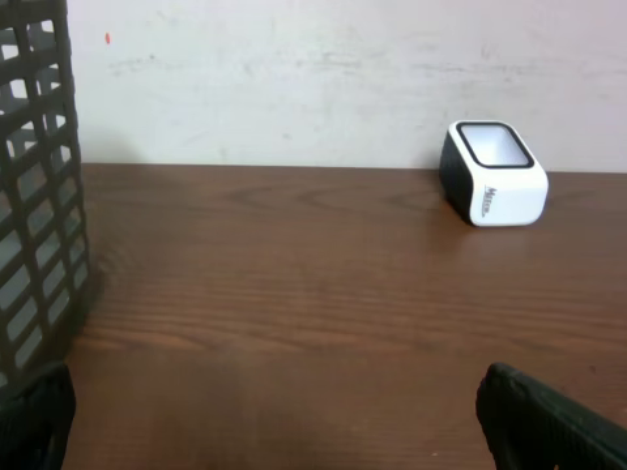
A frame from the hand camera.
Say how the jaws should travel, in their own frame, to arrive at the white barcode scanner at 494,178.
right 23.4cm; down 7.1cm; forward 36.2cm
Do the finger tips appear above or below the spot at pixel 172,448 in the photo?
above
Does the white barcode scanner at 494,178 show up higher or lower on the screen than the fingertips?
higher
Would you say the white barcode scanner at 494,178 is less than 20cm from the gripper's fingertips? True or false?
false
